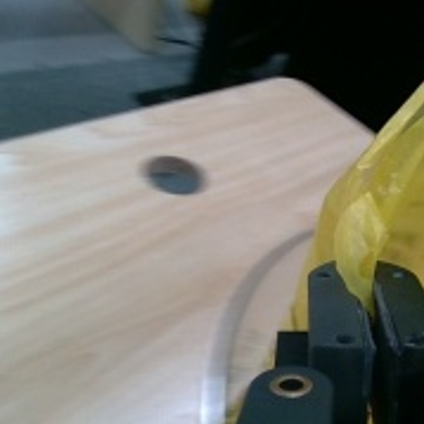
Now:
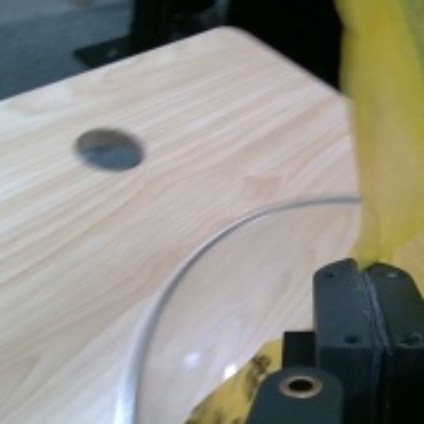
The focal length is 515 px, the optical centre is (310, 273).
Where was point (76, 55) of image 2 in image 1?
[137, 98]
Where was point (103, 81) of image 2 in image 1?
[173, 115]
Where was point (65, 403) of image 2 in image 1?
[113, 404]
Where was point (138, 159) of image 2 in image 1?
[200, 187]
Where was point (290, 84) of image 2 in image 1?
[344, 132]
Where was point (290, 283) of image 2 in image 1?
hidden
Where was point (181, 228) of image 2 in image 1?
[235, 253]
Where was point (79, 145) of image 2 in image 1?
[148, 169]
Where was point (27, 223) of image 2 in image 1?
[94, 233]
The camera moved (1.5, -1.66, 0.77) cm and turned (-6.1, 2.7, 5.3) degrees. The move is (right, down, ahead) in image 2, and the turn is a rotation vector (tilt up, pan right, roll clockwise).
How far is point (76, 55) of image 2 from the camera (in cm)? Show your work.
In image 1: (137, 98)
Lens distortion: small
With the camera's turn undone = (137, 98) rotated by (6.1, -2.7, -5.3) degrees = (82, 50)
Parallax in x = 82 − 76 = 6 px, too small to triangulate
Estimated depth ≈ 150.4 cm
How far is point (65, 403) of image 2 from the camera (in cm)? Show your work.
In image 1: (113, 404)
Lens distortion: small
With the camera's turn undone = (113, 404) rotated by (6.1, -2.7, -5.3) degrees = (100, 367)
Parallax in y = 367 − 403 = -36 px
Pixels from centre = 367 − 273 = 94 px
Depth = (focal length × move down − pixels from centre × move ahead) ÷ parallax = (515 × (-1.66) − 94 × 0.77) ÷ (-36) = (-854.9 − 72.38) ÷ (-36) = -927.28 ÷ (-36) = 25.8 cm
